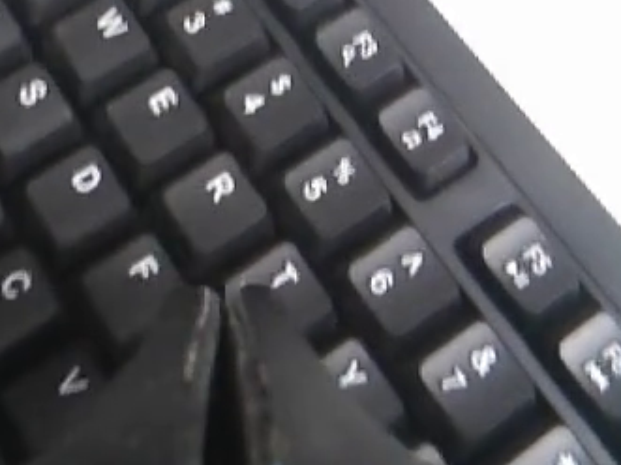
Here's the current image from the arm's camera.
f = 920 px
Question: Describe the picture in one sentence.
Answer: A close-up, slightly blurry view of a black keyboard with white lettering on a white surface, with dark gripper fingers reaching in from the bottom.

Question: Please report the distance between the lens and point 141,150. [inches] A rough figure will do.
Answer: 6 inches

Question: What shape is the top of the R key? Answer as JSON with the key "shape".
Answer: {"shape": "square"}

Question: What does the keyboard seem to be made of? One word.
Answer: Plastic

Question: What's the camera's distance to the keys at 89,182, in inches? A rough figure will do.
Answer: 6 inches

